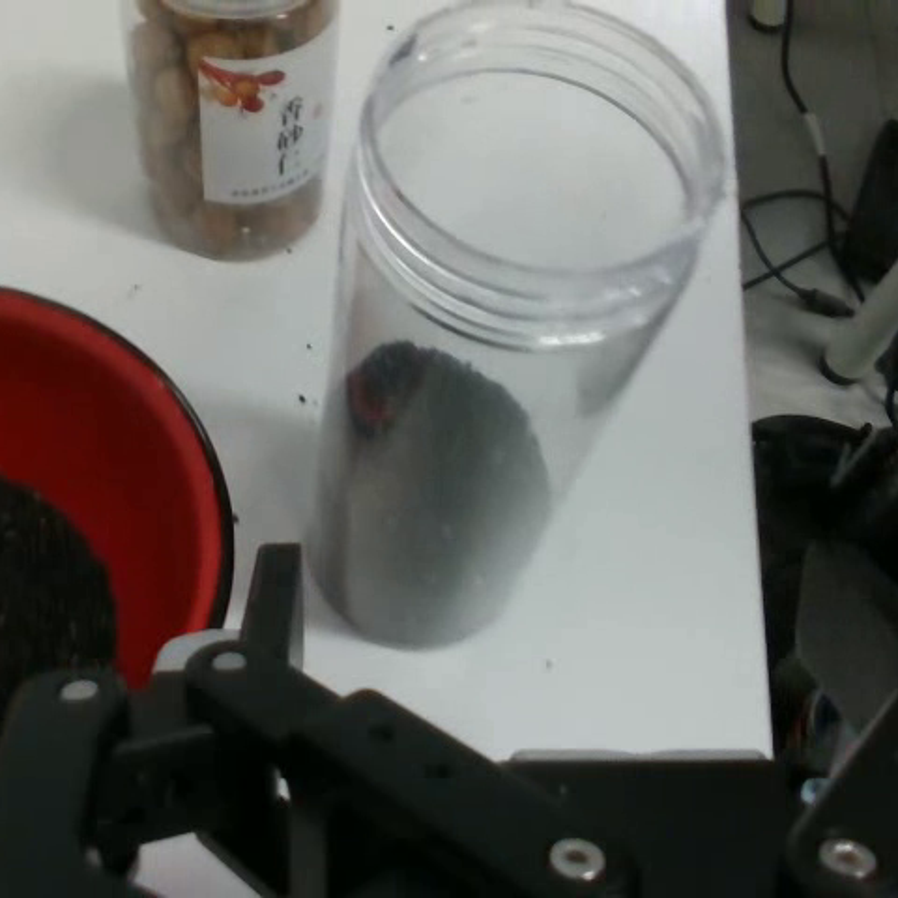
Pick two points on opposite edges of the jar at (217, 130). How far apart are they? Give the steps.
Physical size ≈ 5.8 cm
Endpoints: (139, 130), (328, 130)
Size in the image = 328 - 139 = 189 px
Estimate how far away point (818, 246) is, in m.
1.132
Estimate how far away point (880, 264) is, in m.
1.103
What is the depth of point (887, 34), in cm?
128.1
